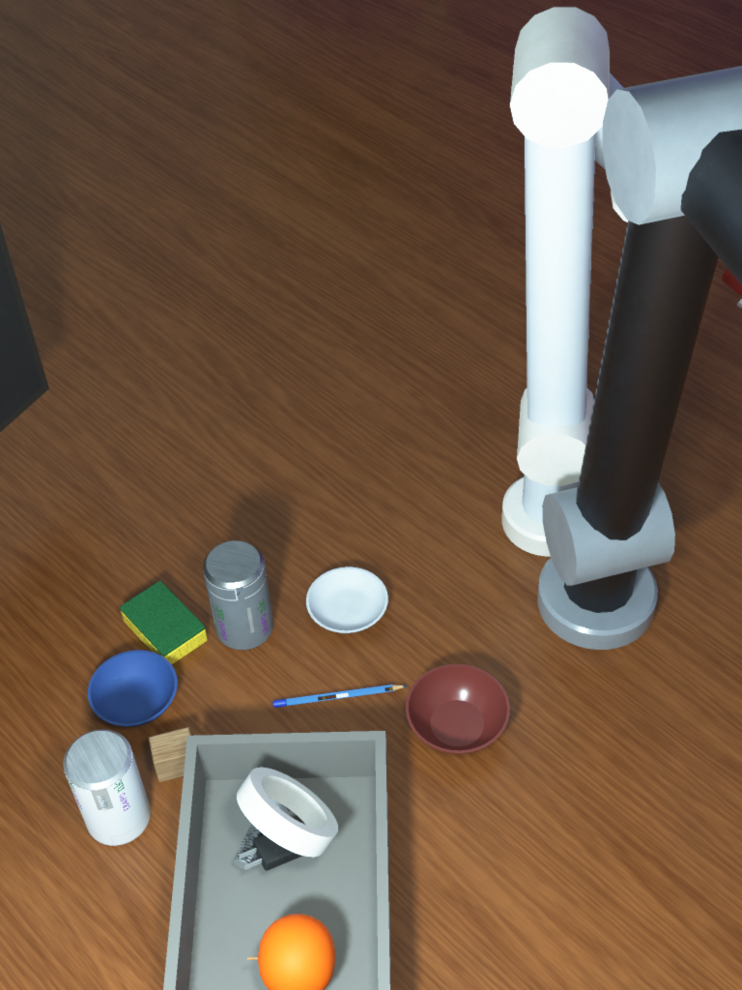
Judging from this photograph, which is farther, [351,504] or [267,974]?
[351,504]

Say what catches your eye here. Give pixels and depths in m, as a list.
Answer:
- bowl (457, 709): 1.446 m

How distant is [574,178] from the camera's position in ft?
3.981

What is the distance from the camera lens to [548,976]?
1.255m

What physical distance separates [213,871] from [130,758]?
148 millimetres

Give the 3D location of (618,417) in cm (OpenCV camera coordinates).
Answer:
(22.8, -7.2, 123.7)

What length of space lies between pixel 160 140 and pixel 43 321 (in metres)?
0.453

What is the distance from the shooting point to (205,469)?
5.565 feet

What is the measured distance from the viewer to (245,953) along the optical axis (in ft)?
4.186

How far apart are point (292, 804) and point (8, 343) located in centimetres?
62.5

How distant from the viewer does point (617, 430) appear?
4.106ft

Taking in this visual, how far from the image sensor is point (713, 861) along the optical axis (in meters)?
1.325

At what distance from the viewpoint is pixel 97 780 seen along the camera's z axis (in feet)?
4.165

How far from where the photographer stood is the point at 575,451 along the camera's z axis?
1456 millimetres

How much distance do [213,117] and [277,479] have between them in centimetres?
82.2

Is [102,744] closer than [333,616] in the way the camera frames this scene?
Yes

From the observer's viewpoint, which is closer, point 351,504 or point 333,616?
point 333,616

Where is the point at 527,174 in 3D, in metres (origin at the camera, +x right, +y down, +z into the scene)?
(0.145, -0.295, 1.235)
